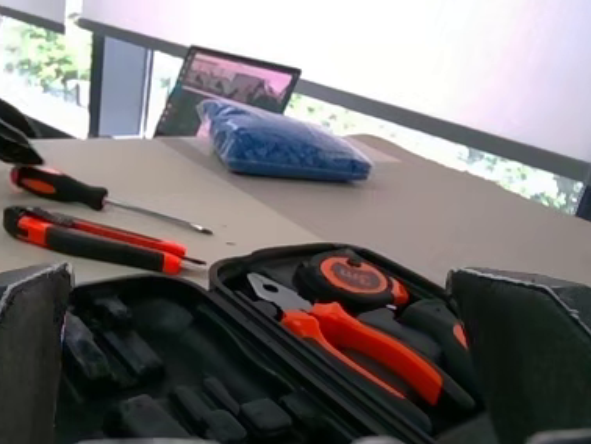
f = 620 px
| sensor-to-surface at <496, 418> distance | 91 mm |
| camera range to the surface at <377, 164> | 868 mm |
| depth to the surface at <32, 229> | 405 mm |
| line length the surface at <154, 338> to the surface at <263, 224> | 247 mm |
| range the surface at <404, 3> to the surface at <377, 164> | 293 mm |
